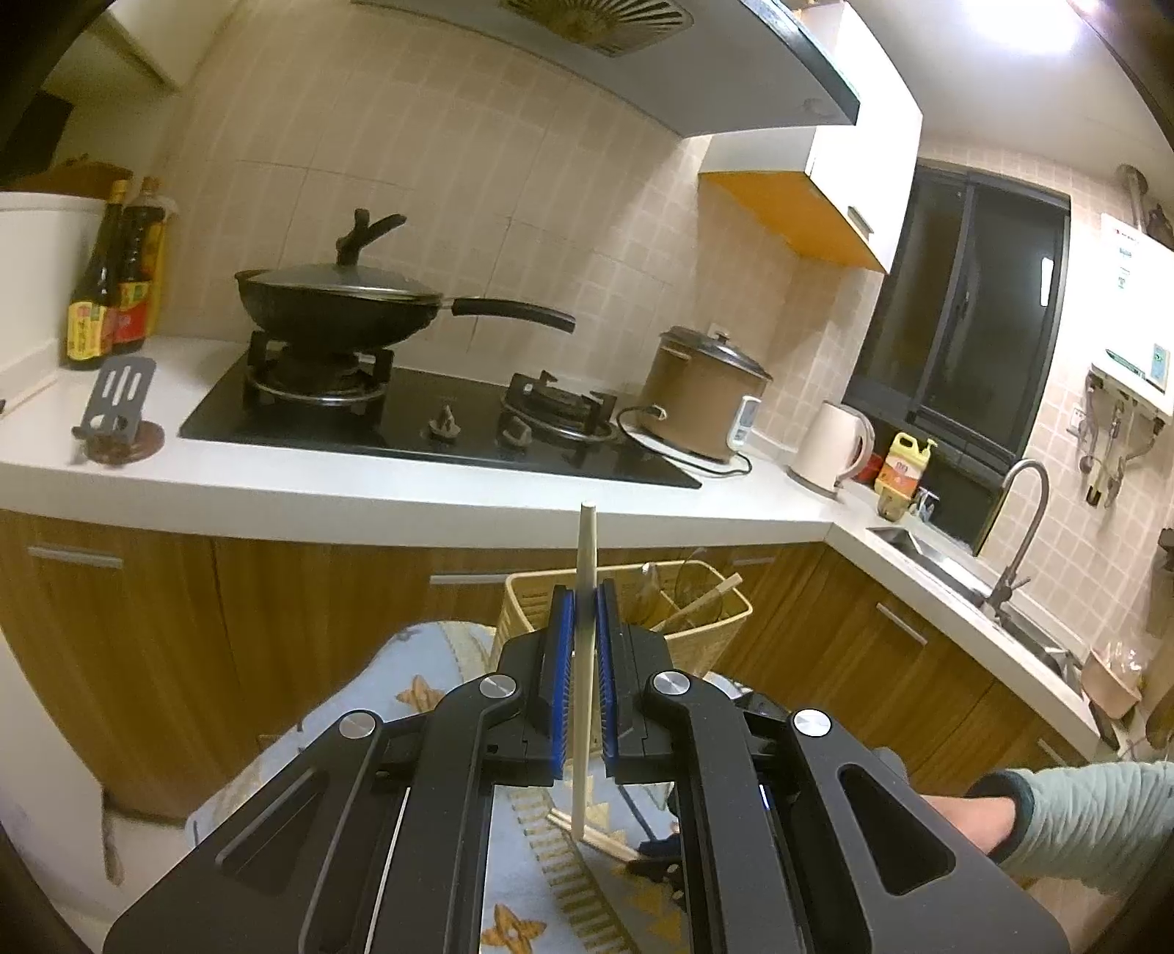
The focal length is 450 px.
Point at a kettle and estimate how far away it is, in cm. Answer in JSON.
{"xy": [833, 452], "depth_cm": 106.3}
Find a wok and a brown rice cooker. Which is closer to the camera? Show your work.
Wok: pixel (336, 306), depth: about 43.0 cm
Brown rice cooker: pixel (706, 385), depth: about 88.6 cm
Comparison: 43.0 < 88.6
Closer: wok
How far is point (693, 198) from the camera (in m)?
1.00
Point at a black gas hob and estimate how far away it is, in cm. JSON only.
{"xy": [417, 415], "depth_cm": 57.1}
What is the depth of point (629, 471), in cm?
66.0
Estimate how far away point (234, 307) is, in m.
0.62
